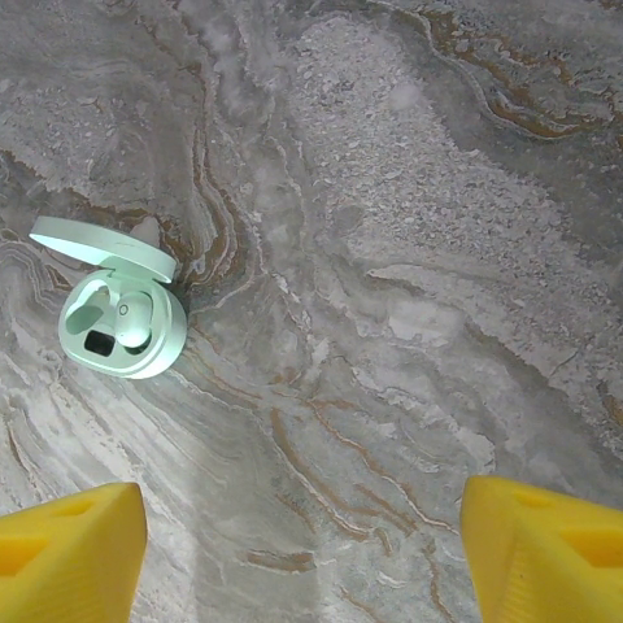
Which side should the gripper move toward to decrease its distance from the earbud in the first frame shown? left
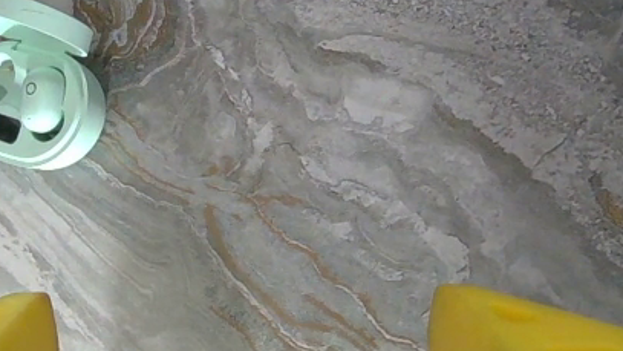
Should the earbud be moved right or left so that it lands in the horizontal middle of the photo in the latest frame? right
